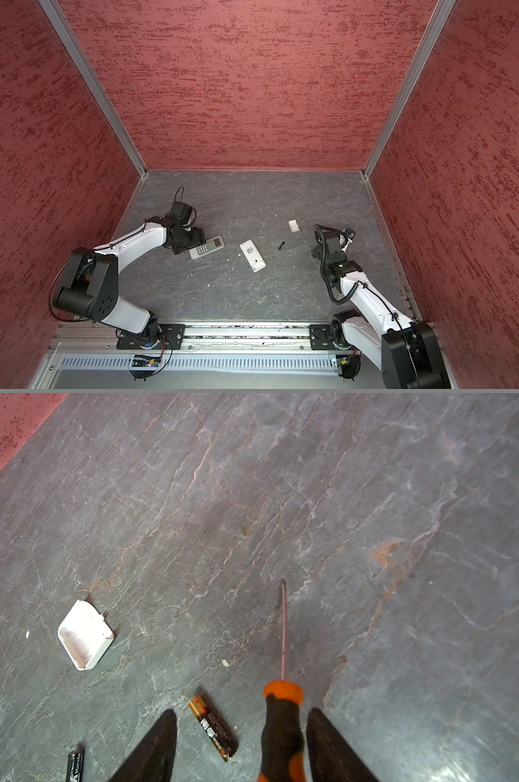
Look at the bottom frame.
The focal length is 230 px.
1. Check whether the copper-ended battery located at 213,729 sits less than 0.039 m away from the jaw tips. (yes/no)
no
